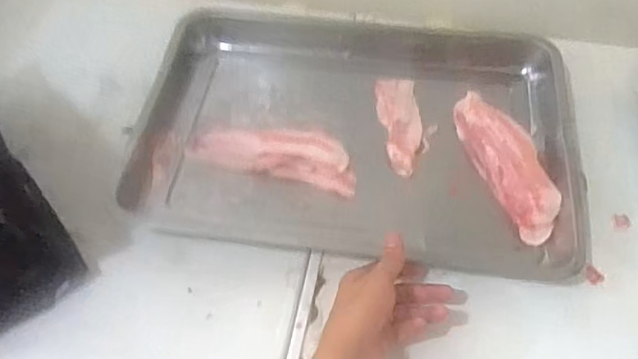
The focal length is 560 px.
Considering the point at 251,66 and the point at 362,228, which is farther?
the point at 251,66

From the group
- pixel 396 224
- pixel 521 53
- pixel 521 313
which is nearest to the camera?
pixel 521 313

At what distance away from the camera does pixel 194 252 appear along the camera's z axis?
59.7 cm

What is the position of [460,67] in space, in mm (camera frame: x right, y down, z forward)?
(184, -145, 735)

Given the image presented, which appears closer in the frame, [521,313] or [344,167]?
[521,313]

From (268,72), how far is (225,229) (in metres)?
0.234

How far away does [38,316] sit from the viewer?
56.1 cm

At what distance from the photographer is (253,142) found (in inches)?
26.38

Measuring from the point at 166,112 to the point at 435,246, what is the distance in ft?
1.153

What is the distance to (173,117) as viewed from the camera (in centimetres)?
68.0

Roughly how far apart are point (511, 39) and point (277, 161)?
1.130 feet

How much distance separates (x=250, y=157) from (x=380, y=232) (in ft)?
0.578

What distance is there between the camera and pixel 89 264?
0.582 metres

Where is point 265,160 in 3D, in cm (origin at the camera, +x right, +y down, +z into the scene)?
(-6.2, -2.2, 64.9)

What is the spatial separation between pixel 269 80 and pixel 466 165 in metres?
0.274

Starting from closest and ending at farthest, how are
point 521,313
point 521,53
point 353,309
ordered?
point 353,309 → point 521,313 → point 521,53

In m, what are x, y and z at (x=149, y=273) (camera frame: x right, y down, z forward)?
(-0.174, 0.096, 0.580)

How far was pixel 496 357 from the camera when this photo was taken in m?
0.536

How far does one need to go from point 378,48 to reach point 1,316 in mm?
535

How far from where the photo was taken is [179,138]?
670 millimetres

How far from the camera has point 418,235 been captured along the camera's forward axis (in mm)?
612

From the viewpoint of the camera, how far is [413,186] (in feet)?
2.102

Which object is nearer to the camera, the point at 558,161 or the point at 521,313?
the point at 521,313
